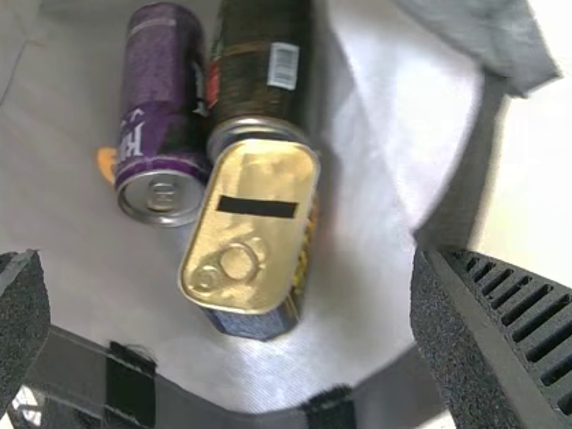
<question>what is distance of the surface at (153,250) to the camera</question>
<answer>30.4 cm.</answer>
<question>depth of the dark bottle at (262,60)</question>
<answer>31.0 cm.</answer>
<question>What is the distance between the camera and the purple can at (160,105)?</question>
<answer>31.7 cm.</answer>
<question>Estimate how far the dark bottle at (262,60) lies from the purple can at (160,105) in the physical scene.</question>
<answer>6.6 cm.</answer>
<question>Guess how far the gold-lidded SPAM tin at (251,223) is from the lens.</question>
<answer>27.1 cm.</answer>
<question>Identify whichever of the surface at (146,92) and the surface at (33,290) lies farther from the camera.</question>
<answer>The surface at (146,92).</answer>
